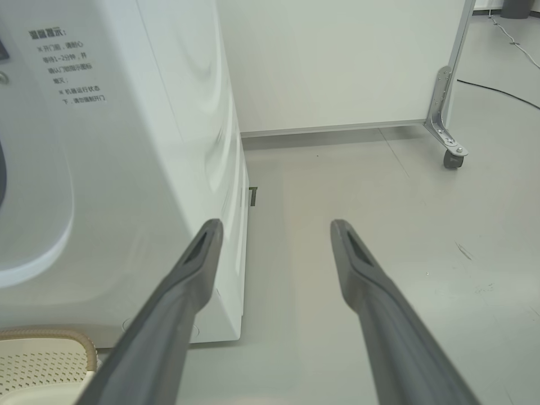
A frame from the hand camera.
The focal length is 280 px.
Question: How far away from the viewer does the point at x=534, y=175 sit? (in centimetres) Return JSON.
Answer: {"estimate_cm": 69.1}

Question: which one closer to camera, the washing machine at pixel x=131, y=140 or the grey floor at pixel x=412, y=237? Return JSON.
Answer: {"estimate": "washing machine"}

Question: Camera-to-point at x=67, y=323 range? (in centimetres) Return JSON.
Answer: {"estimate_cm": 35.8}

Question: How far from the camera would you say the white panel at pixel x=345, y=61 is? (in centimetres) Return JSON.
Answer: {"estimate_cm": 70.2}

